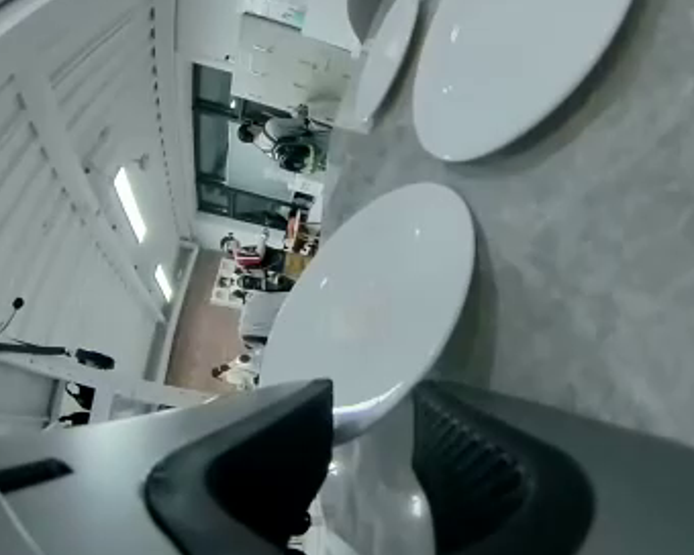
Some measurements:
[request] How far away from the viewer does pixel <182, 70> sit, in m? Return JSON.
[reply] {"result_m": 2.851}
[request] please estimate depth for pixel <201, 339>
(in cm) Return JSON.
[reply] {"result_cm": 479.5}
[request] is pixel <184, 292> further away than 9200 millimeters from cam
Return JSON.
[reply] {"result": false}
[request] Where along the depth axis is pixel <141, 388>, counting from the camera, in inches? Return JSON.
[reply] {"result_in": 27.5}
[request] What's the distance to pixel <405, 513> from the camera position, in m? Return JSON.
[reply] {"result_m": 0.129}
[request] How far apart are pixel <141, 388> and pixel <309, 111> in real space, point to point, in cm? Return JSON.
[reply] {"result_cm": 298.3}
